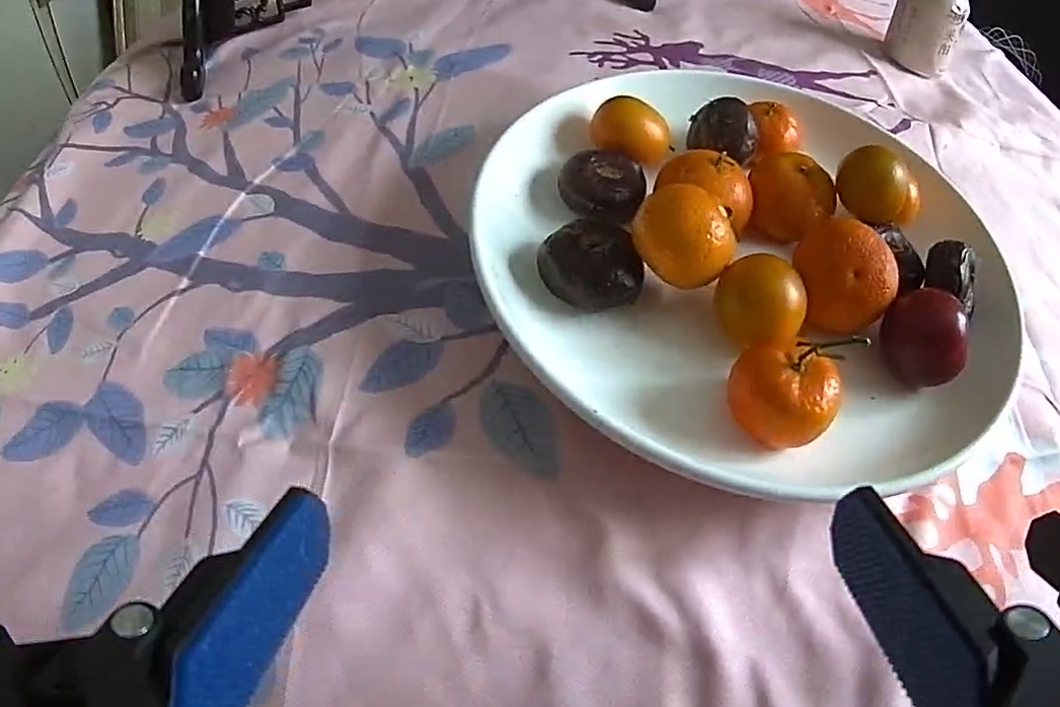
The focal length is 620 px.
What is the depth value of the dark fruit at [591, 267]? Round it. From the lens, the dark fruit at [591, 267] is about 24 centimetres away.
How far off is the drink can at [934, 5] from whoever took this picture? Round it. The z-distance from the camera to the drink can at [934, 5] is 41 centimetres.
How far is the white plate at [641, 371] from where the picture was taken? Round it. The camera sees the white plate at [641, 371] at a depth of 24 centimetres.
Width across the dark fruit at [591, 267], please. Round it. The physical width of the dark fruit at [591, 267] comes out to 4 centimetres.
